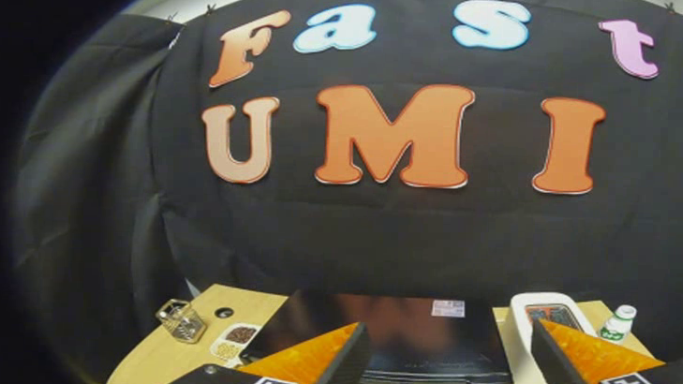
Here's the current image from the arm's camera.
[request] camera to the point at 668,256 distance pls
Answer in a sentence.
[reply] In camera coordinates, the point at 668,256 has a depth of 18.1 inches.
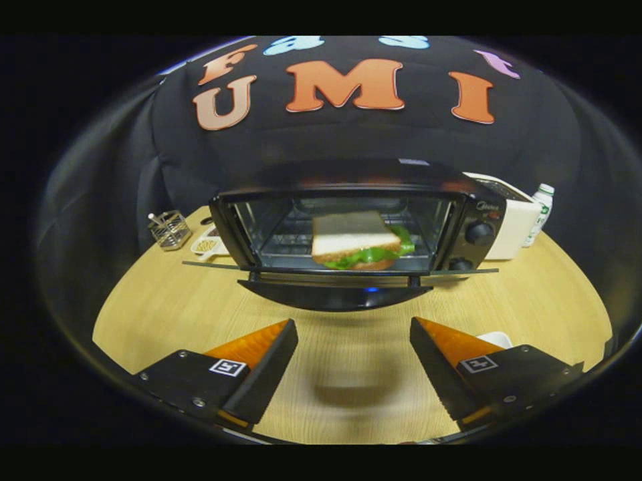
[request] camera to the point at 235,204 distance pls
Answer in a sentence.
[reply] In camera coordinates, the point at 235,204 has a depth of 10.6 inches.
